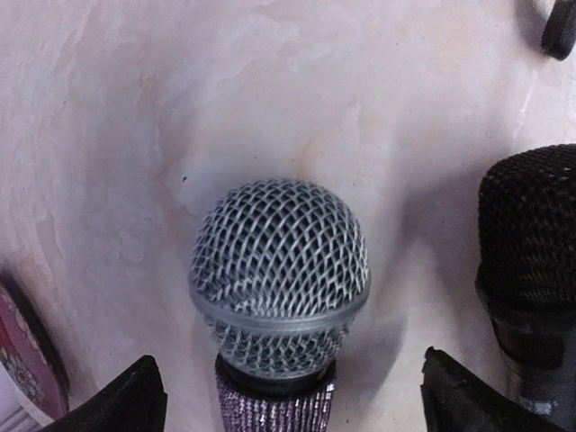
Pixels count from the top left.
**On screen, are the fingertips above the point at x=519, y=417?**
Yes.

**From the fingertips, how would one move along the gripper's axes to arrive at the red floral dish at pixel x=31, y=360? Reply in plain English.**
To touch the red floral dish, the robot must shift its gripper 0.239 metres left, 0.122 metres down and 0.064 metres forward.

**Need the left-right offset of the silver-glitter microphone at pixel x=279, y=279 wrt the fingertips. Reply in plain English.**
For the fingers to line up with the silver-glitter microphone at pixel x=279, y=279, the hand should shift 0.003 metres left.

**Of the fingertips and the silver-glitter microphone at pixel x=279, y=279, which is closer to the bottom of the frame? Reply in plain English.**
The fingertips are nearer the bottom of the frame than the silver-glitter microphone at pixel x=279, y=279.

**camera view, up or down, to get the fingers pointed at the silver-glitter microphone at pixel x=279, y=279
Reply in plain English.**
To face the silver-glitter microphone at pixel x=279, y=279 head-on, the arm should shift in its camera frame up.

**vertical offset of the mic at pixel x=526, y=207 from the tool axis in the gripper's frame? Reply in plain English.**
Aligning the fingers with the mic at pixel x=526, y=207, as seen in the wrist camera, takes a vertical move of 0.064 metres up.

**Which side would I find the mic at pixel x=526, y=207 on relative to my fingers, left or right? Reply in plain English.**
The side of the gripper that the mic at pixel x=526, y=207 is on is the right.

